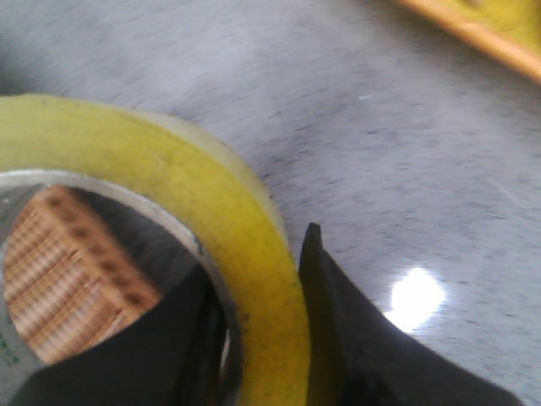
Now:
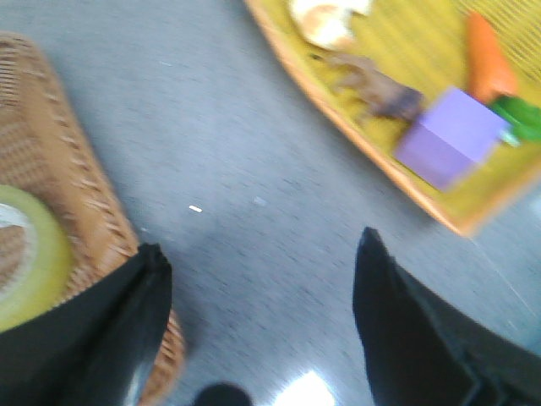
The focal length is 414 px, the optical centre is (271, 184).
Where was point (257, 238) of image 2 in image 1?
[345, 234]
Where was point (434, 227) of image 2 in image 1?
out of view
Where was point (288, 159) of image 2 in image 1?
[369, 96]
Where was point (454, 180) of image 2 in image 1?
out of view
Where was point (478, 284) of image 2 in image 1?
out of view
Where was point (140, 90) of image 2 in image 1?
[127, 41]
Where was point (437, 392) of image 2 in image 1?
on the gripper
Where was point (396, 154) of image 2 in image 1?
out of view
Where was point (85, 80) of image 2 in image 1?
[52, 48]
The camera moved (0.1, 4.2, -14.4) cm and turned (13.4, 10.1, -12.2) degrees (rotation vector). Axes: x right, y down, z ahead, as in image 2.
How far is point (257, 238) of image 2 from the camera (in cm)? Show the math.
Same point in image 1: (345, 234)
Lens distortion: small
Without the rotation = (345, 234) rotated by (-13.4, -10.1, 12.2) degrees = (250, 343)
Disparity in y = 343 − 238 = 105 px
Pixels from centre = 343 − 184 = 159 px
Depth = (focal length × move down − pixels from centre × move ahead) ÷ disparity = (414 × 4.2 − 159 × (-14.4)) ÷ 105 = (1738.8 − (-2289.6)) ÷ 105 = 4028.4 ÷ 105 = 38.4 cm
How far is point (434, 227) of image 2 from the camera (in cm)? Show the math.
Same point in image 1: out of view, so can't triangulate
Depth ≈ 40.3 cm
